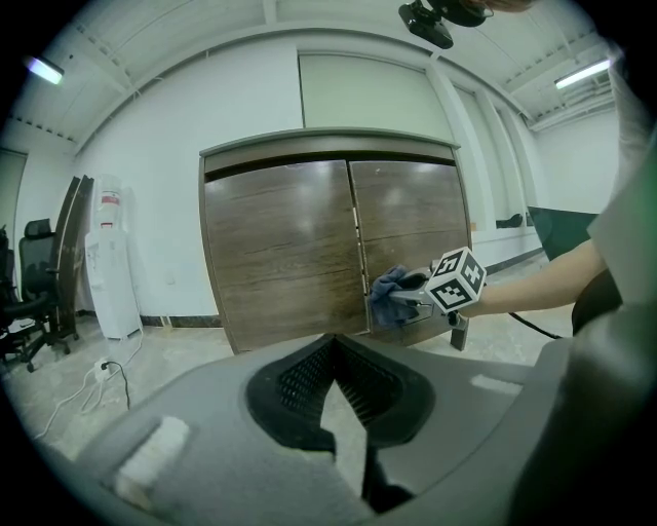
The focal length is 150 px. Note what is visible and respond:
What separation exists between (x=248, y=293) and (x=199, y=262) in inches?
30.80

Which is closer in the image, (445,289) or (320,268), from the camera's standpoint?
(445,289)

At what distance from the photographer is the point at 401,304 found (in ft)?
1.061

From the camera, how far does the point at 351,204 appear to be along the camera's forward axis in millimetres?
352

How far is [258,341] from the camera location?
0.353 meters

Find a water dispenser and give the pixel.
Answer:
[111, 257]

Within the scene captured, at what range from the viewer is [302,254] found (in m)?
0.348

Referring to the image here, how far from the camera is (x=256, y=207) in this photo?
0.325 metres

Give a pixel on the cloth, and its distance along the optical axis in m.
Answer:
(388, 299), 0.341 m

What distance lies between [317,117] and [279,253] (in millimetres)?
1248

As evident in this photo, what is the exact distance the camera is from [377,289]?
1.096ft

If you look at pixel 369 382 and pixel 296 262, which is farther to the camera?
pixel 296 262

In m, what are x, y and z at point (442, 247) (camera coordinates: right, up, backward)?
(0.324, 0.036, -0.384)

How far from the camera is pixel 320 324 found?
1.209 feet

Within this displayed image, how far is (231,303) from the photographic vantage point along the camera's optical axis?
33.6cm

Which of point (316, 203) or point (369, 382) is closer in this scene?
point (369, 382)

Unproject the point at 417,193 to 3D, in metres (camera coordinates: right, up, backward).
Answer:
(0.236, 0.178, -0.365)

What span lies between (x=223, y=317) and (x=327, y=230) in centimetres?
34.4

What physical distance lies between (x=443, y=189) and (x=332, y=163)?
0.335 meters
